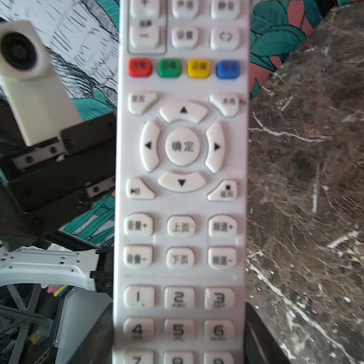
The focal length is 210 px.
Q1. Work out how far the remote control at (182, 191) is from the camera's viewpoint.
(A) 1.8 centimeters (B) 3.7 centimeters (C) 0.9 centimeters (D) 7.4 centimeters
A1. D

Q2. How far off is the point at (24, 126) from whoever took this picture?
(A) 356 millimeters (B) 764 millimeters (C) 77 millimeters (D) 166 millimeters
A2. D

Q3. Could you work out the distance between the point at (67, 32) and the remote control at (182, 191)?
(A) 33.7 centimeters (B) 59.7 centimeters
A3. B

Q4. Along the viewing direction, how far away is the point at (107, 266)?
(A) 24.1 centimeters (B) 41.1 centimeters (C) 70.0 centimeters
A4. B

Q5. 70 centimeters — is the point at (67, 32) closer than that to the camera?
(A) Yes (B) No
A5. A

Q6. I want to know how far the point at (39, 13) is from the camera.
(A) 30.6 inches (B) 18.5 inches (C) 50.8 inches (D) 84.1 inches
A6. B

